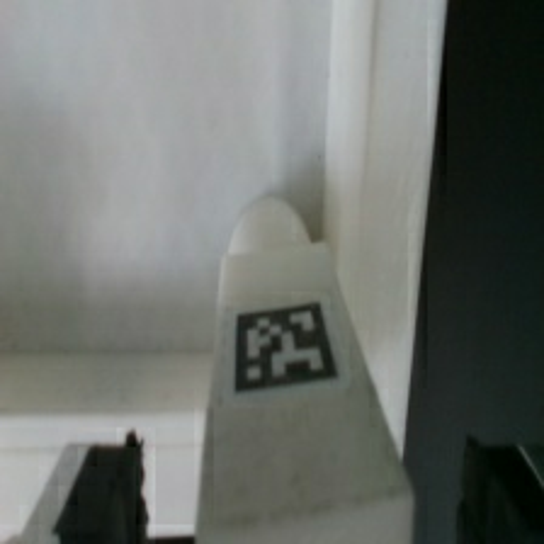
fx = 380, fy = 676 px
**In this picture, how far from the camera is the surface at (176, 426)?
Options: 0.126 meters | 0.061 meters**
0.126 meters

**Please tell me whether the surface at (329, 384) or the surface at (146, 275) is farther from the camera.
Options: the surface at (146, 275) | the surface at (329, 384)**
the surface at (146, 275)

**Need depth of the surface at (244, 428) from the camera.
Options: 0.067 meters | 0.108 meters**
0.067 meters

**Ranking the surface at (231, 367) and the surface at (176, 516) by distance from the camera, which comes out farther?
Options: the surface at (231, 367) | the surface at (176, 516)**
the surface at (176, 516)

